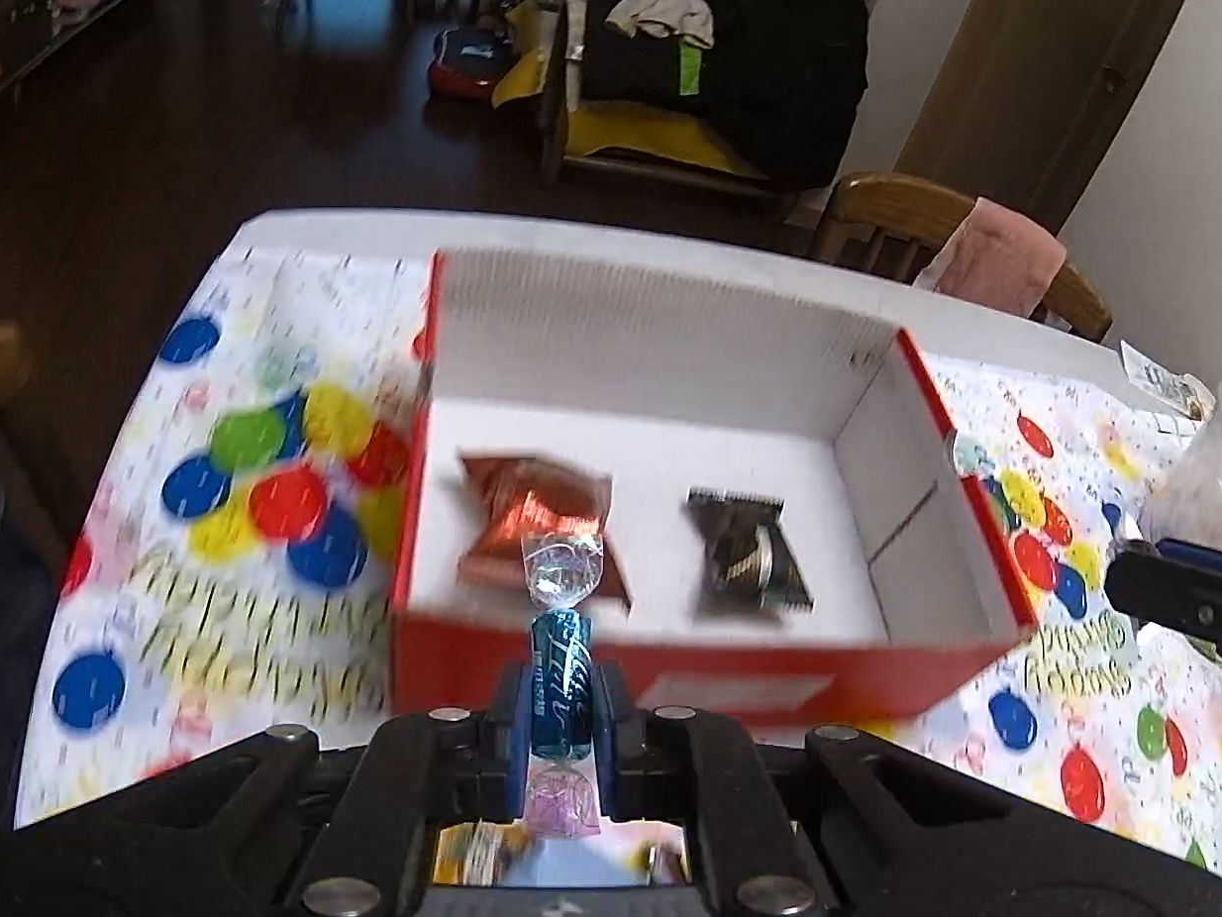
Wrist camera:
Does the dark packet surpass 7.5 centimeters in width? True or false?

false

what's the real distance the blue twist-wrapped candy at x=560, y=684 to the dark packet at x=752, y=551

26.2 centimeters

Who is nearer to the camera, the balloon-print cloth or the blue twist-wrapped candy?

the blue twist-wrapped candy

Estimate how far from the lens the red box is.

28.8 centimeters

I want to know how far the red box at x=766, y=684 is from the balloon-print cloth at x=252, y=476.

28.3 centimeters

